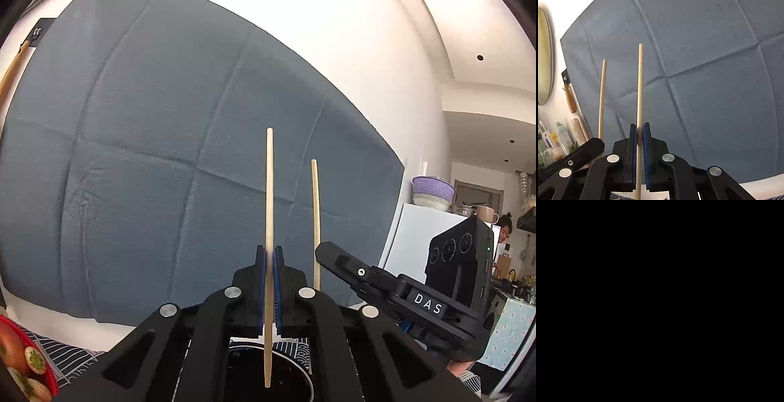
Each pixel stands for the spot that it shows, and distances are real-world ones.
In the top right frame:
d(the point at <628, 75>, the point at <546, 69>): 20 inches
the point at <627, 37> camera depth: 14 inches
distance camera to the point at <647, 41>: 13 inches
the point at <546, 69> distance to camera: 23 inches
the point at <628, 75> distance to camera: 15 inches
range offset the point at <740, 63> behind the point at <626, 176>: 7 inches
spatial distance the point at <647, 41> to the point at <627, 37>: 2 inches
true distance the point at <756, 124> to the point at <626, 176>: 11 inches
